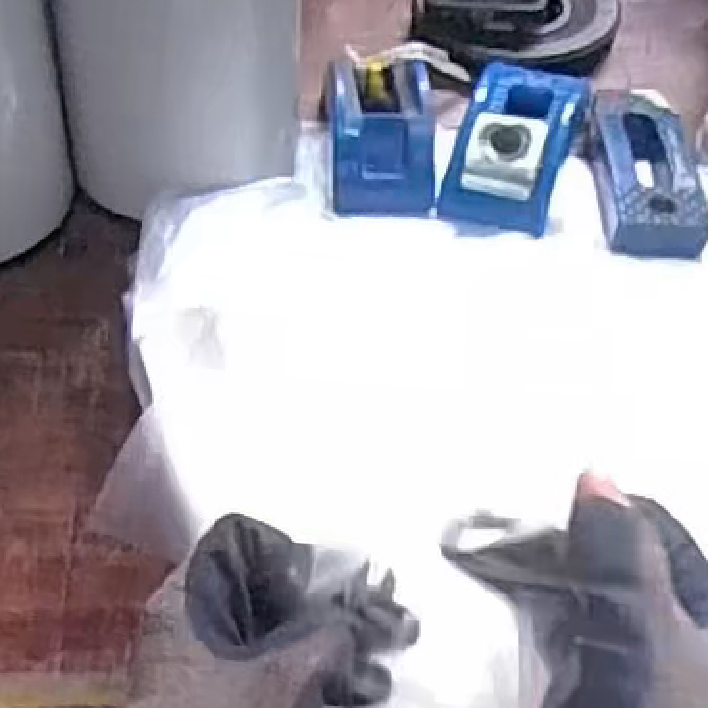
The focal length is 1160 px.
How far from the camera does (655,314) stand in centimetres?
61.0

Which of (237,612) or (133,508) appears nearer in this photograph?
(237,612)

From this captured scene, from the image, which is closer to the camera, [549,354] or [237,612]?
[237,612]

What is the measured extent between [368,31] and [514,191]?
23.3 centimetres

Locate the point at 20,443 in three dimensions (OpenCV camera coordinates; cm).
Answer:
(-16.5, 4.4, 55.7)

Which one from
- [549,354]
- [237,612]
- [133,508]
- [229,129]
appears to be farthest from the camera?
[229,129]

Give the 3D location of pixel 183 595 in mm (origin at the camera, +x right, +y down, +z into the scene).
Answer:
(-58, 83, 390)

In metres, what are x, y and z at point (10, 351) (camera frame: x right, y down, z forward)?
(-0.182, -0.002, 0.598)

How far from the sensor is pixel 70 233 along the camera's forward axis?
0.658 metres

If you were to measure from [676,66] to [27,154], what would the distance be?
426mm

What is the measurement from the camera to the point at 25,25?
1.904ft

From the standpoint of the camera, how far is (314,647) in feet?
1.277

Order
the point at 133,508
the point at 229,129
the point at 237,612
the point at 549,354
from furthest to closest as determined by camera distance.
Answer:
1. the point at 229,129
2. the point at 549,354
3. the point at 133,508
4. the point at 237,612

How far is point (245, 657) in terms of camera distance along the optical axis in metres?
0.378

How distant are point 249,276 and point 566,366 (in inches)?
6.46

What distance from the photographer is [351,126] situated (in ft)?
2.201

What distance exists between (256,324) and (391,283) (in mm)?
83

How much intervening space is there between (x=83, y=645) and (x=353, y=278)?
241 millimetres

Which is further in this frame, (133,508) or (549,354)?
(549,354)

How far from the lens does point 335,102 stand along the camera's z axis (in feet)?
2.227

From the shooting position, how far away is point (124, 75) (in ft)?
1.998

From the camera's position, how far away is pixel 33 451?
55.5cm

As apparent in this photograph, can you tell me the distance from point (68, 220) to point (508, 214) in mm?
253
